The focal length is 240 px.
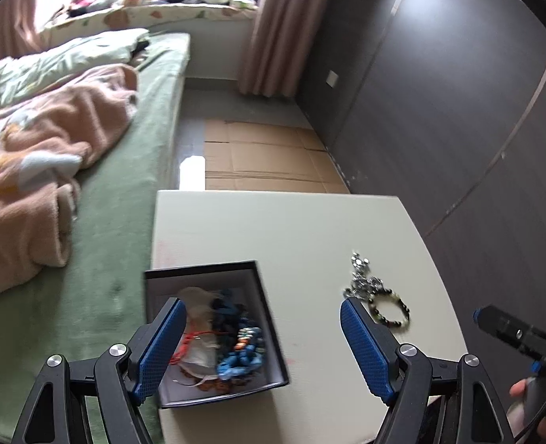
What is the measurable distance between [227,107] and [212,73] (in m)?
0.34

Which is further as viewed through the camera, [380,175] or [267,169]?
[267,169]

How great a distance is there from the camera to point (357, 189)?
109.2 centimetres

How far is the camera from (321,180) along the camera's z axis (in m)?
1.14

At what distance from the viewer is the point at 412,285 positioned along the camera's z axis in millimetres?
322

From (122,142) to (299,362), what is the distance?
43.1cm

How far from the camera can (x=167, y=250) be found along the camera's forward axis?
26.1cm

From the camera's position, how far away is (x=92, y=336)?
0.17 meters

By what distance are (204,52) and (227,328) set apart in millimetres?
1670

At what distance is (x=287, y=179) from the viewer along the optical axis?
1.08 meters

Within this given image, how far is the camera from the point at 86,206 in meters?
0.26

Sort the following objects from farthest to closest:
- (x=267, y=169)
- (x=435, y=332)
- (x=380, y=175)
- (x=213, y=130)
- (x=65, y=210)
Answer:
(x=213, y=130) → (x=267, y=169) → (x=380, y=175) → (x=435, y=332) → (x=65, y=210)

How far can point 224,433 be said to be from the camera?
156mm

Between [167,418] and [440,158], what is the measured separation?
2.972 ft

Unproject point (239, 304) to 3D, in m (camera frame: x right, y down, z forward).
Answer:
(-0.030, 0.076, 0.214)

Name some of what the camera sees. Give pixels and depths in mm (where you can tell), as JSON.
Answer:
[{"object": "white table", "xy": [299, 229], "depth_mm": 334}, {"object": "dark wardrobe wall", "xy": [458, 118]}, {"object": "bed", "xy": [133, 205], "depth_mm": 287}, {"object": "chain", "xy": [363, 280]}, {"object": "pink blanket", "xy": [22, 181]}, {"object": "open black box", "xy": [260, 304], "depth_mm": 205}]

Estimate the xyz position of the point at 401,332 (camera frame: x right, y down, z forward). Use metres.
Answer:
(0.173, 0.144, 0.269)

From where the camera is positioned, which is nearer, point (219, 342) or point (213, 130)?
point (219, 342)
